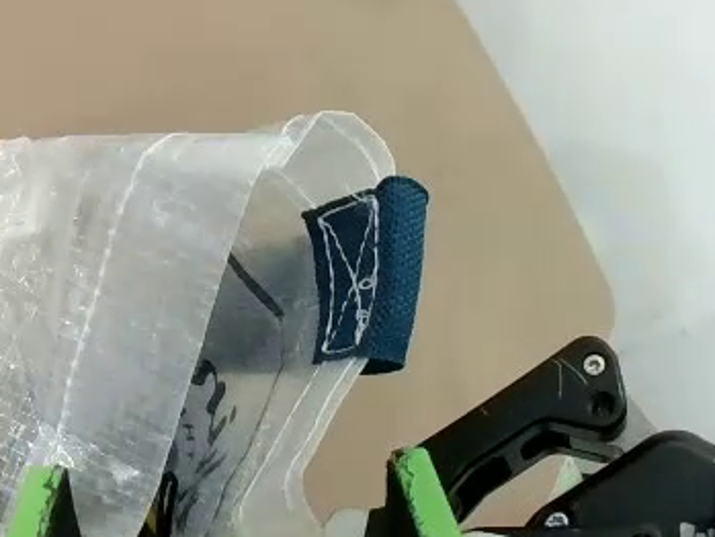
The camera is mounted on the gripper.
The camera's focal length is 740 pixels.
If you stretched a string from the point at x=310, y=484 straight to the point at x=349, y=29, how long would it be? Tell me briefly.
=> Estimated: 35.8 cm.
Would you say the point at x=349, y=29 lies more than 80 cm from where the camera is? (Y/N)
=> N
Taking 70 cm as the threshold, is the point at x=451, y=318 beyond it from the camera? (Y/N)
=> N
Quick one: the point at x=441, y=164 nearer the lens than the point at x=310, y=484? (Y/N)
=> N
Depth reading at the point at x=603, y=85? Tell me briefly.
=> Around 120.8 cm.
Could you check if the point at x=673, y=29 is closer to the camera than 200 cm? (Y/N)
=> Y
